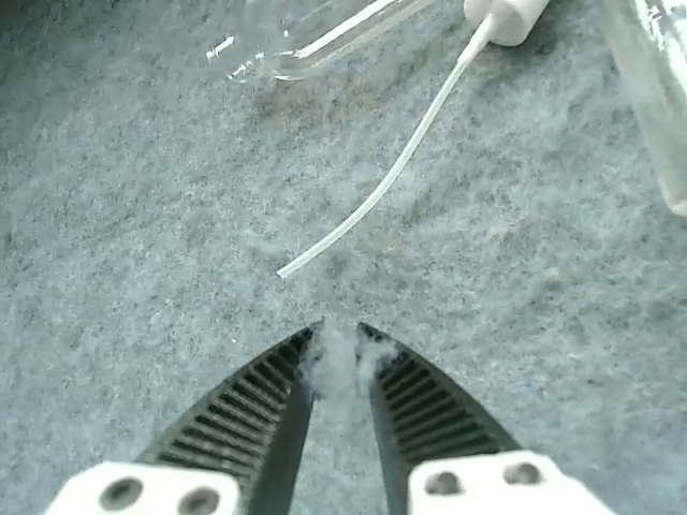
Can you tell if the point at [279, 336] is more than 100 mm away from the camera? yep
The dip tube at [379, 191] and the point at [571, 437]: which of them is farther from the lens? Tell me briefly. The dip tube at [379, 191], it's more distant.
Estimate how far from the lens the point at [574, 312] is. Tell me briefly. 138 mm, roughly.
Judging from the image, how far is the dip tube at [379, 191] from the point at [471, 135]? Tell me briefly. It comes to 36 mm.
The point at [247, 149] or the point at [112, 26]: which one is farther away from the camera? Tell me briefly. The point at [112, 26] is further away.
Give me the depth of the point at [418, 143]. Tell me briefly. Maybe 164 mm.
